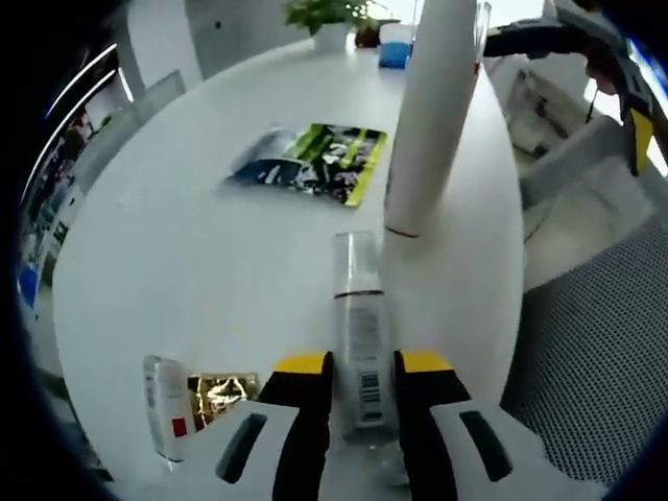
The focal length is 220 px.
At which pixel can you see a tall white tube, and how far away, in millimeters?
(428, 115), 59 millimeters

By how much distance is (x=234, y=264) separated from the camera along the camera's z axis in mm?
156

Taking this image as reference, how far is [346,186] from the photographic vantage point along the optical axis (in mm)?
188

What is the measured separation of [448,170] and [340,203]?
10.8 cm

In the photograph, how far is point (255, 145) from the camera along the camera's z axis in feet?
0.745

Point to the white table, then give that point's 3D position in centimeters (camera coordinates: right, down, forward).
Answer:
(188, 251), at (-15.6, -0.6, 16.3)

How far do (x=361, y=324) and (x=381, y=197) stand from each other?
114 millimetres

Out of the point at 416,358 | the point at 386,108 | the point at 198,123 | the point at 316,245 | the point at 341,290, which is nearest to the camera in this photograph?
the point at 416,358

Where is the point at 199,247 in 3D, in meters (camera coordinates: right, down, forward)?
(-0.141, -0.009, 0.164)

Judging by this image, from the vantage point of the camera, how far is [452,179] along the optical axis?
19.5 cm

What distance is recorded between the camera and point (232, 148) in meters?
0.232

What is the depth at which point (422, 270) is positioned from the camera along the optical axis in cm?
15.2

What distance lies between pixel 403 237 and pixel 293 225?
3.40 inches

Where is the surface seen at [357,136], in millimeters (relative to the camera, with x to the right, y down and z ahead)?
(2, -137, 224)

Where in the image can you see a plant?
[324,16]

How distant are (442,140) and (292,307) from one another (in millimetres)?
128

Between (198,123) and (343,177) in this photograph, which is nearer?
(343,177)

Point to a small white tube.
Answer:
(167, 402)

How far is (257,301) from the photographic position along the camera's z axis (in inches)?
5.64

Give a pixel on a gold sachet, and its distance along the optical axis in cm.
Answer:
(224, 391), 11.2 cm

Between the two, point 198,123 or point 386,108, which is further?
point 198,123

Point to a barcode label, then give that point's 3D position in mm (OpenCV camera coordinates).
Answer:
(370,395), at (7, 66, 91)

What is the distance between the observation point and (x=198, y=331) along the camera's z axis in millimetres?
131
